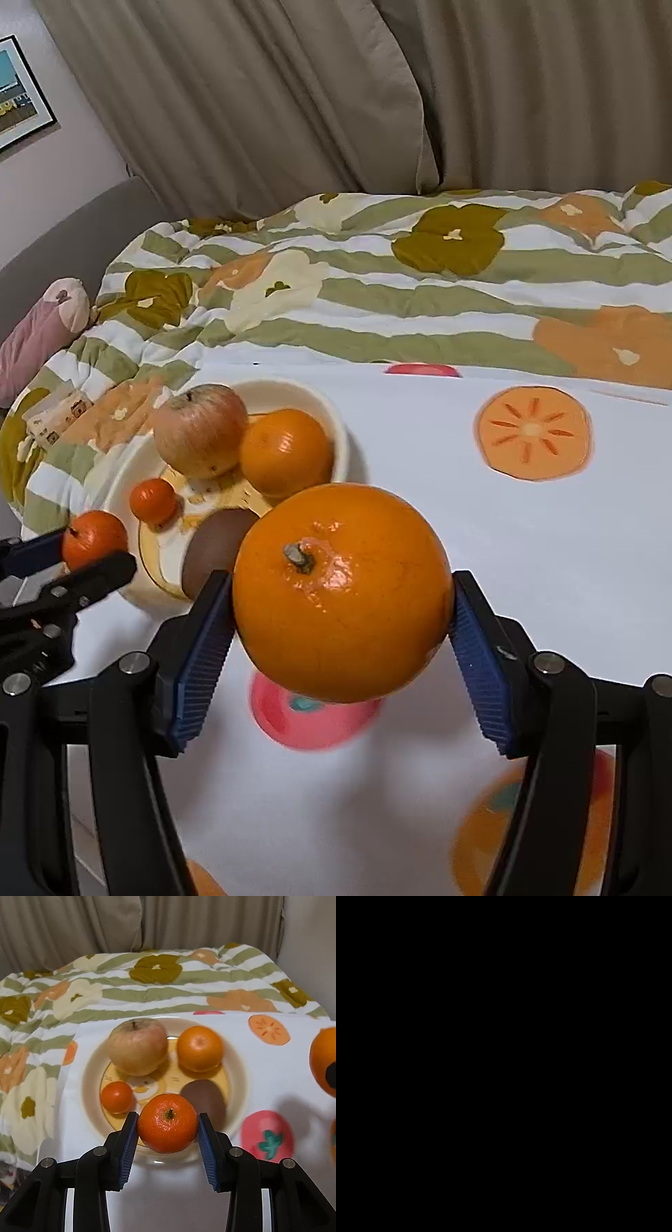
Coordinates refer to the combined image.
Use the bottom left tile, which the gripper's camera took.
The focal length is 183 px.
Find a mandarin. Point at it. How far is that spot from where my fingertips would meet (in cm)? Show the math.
Where the fingertips would meet: pixel (168, 1118), depth ≈ 13.1 cm
Mandarin: pixel (168, 1123), depth ≈ 10.0 cm
Forward = object depth − fingertip depth = 10.0 − 13.1 = -3.1 cm
Right of the fingertips ≈ 0.0 cm
Down from the fingertips ≈ -0.5 cm
Distance = √(forward² + right² + down²) = √((-3.1)² + 0.0² + (-0.5)²) = 3.1 cm
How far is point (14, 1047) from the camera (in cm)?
55.6
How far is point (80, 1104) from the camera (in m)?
0.176
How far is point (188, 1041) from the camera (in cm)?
20.5
